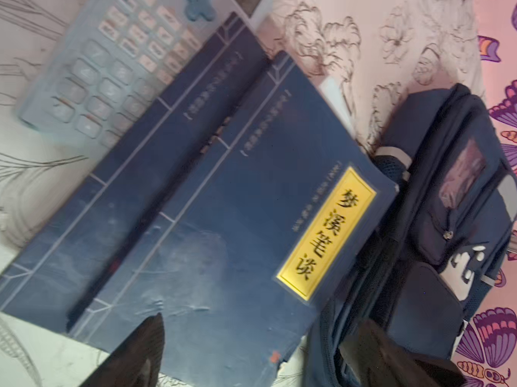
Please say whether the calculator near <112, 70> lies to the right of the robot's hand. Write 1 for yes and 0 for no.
0

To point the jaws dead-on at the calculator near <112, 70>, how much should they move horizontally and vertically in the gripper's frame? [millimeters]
Left: 76 mm, then up: 79 mm.

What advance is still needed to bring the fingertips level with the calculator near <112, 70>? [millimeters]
81 mm.

